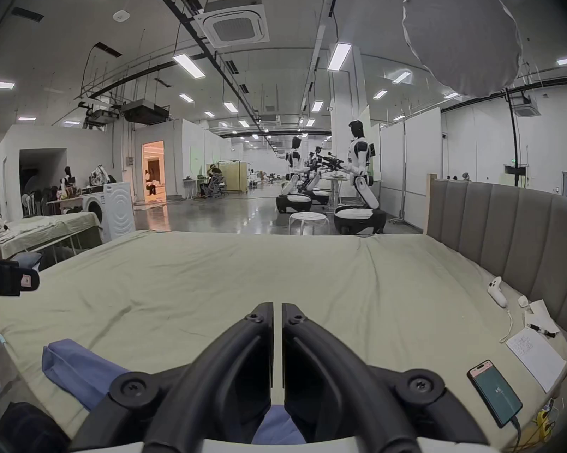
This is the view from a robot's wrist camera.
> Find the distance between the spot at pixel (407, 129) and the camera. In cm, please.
Around 271.2 cm.
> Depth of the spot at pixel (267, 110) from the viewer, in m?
Depth: 8.063 m.
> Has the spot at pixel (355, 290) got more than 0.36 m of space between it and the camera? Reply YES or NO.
YES
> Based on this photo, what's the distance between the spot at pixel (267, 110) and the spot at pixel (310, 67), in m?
That's roughly 3.505 m.
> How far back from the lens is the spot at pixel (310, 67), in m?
Around 4.947 m.
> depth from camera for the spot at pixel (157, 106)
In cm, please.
I'd estimate 532.1 cm.
